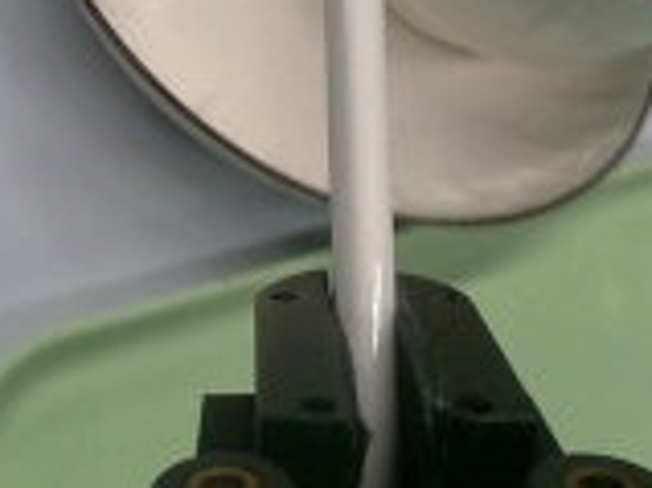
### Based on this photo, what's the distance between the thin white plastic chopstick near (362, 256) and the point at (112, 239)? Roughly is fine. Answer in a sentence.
The distance from the thin white plastic chopstick near (362, 256) to the point at (112, 239) is 115 millimeters.

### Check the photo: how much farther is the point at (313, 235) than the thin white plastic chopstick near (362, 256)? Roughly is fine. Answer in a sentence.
Relative to the camera, the point at (313, 235) is deeper than the thin white plastic chopstick near (362, 256) by 126 millimeters.

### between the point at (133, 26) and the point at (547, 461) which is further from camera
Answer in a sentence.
In this photo, of the point at (133, 26) and the point at (547, 461), the more distant one is the point at (133, 26).

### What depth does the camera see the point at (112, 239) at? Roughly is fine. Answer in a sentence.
The point at (112, 239) appears at a camera distance of 199 millimeters.

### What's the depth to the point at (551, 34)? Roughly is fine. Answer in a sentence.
The point at (551, 34) lies at roughly 209 millimeters from the camera.

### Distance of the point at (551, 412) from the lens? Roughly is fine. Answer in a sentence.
From the lens, the point at (551, 412) is about 234 millimeters away.

